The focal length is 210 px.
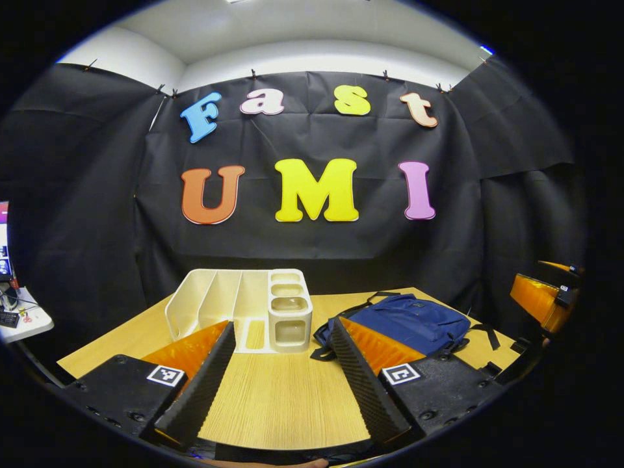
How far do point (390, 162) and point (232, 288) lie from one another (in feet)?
2.259

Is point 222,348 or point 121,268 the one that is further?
point 121,268

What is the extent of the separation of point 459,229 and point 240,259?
0.866m

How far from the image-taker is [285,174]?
2.165 ft

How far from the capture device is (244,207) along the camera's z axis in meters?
0.664

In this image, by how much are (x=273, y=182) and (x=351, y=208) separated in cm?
28.0

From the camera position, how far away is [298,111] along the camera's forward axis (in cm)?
64.9

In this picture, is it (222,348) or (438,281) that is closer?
(222,348)

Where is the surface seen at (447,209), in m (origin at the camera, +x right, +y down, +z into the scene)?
(0.550, -0.110, 0.693)

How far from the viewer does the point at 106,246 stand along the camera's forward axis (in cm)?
53.4

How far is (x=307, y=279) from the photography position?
0.680 m

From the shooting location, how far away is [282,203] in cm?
67.1

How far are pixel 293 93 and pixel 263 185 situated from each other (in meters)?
0.460

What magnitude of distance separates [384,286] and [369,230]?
9.79 inches

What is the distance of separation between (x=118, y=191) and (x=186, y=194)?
380mm

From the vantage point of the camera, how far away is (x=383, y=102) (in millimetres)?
657

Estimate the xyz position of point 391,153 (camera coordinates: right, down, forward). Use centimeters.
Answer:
(30.5, -33.4, 67.3)

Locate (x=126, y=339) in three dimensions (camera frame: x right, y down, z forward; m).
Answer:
(-0.394, 0.269, 0.249)

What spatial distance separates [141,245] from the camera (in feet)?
2.069

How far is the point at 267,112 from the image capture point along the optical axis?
2.118 ft
